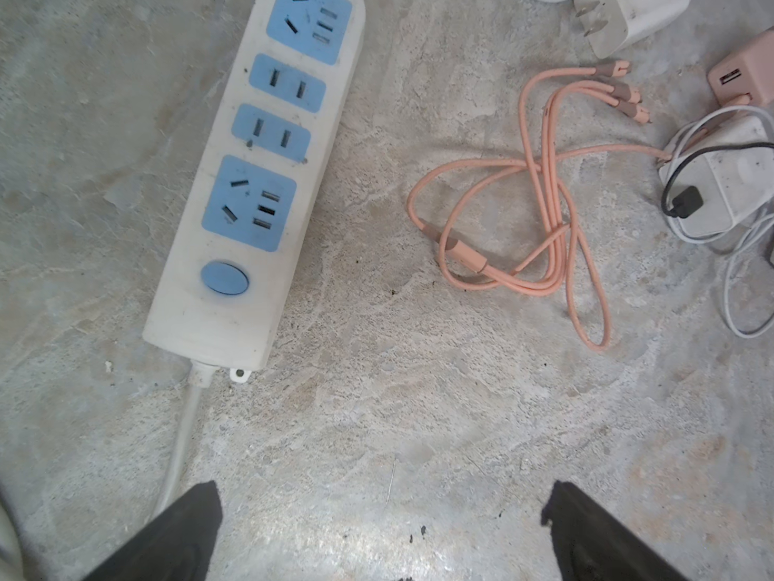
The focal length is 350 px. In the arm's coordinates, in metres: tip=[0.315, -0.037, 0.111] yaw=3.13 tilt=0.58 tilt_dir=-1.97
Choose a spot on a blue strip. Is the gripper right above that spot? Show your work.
Blue strip: pixel (252, 163)
Spot straight below the gripper: (335, 407)
Gap right in the picture ≈ -0.042 m
Gap up in the picture ≈ 0.113 m
Picture right, in the arm's axes = (cos(yaw), sin(yaw)) = (cos(3.13), sin(3.13)) = (-1.000, 0.012)
Picture up, in the arm's axes = (-sin(yaw), cos(yaw)) = (-0.012, -1.000)
Move = gap right × picture right + gap up × picture up = -0.042 × (-1.000, 0.012) + 0.113 × (-0.012, -1.000) = (0.041, -0.114) m
Goal = tip + move = (0.315, -0.037) + (0.041, -0.114) = (0.356, -0.151) m
Distance to move = √(0.041² + (-0.114)²) = 0.121 m
Lined up (within 0.02 m)? 0.121 ≥ 0.02, so no
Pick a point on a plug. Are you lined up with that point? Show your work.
Plug: pixel (629, 5)
Spot straight below the gripper: (335, 407)
Gap right in the picture ≈ 0.178 m
Gap up in the picture ≈ 0.228 m
Picture right, in the arm's axes = (cos(yaw), sin(yaw)) = (cos(3.13), sin(3.13)) = (-1.000, 0.012)
Picture up, in the arm's axes = (-sin(yaw), cos(yaw)) = (-0.012, -1.000)
Move = gap right × picture right + gap up × picture up = 0.178 × (-1.000, 0.012) + 0.228 × (-0.012, -1.000) = (-0.181, -0.226) m
Goal = tip + move = (0.315, -0.037) + (-0.181, -0.226) = (0.134, -0.263) m
Distance to move = √((-0.181)² + (-0.226)²) = 0.290 m
Lined up (within 0.02 m)? 0.290 ≥ 0.02, so no
